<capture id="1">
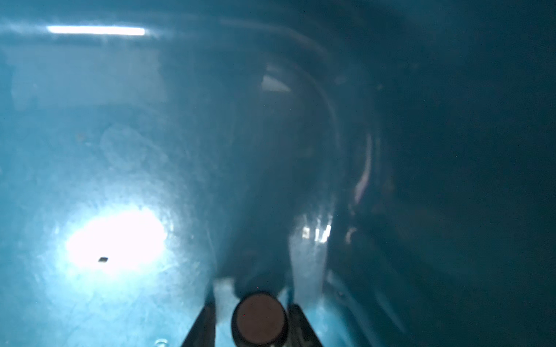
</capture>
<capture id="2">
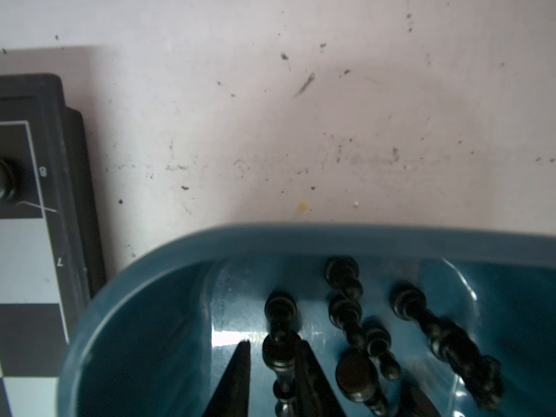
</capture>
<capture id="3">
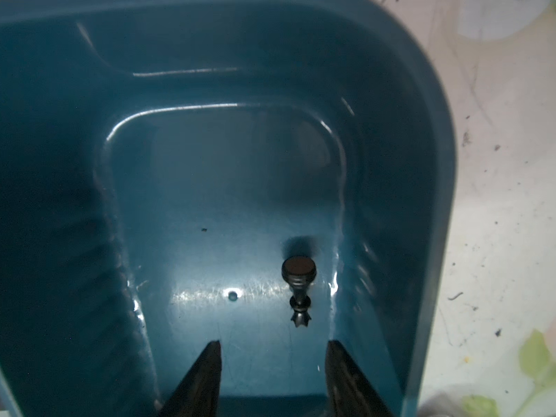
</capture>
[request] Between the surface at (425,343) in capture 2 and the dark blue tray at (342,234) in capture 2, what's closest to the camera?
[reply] The dark blue tray at (342,234) in capture 2
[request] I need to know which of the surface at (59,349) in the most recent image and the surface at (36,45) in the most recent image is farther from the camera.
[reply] The surface at (59,349) in the most recent image
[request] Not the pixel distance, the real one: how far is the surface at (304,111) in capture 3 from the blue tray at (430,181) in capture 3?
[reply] 7.0 cm
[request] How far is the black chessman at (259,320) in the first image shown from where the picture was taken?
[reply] 8.1 cm
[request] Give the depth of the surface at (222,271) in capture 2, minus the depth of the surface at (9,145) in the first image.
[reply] 5.7 cm
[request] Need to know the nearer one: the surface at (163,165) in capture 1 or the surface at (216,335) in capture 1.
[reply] The surface at (163,165) in capture 1
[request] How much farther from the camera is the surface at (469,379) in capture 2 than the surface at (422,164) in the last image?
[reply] 2.5 cm
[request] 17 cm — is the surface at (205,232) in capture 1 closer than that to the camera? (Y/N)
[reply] Y
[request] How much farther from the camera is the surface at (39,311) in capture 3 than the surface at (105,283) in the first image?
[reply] 2.2 cm
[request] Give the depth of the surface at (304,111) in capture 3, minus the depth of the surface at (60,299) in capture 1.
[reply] 4.2 cm
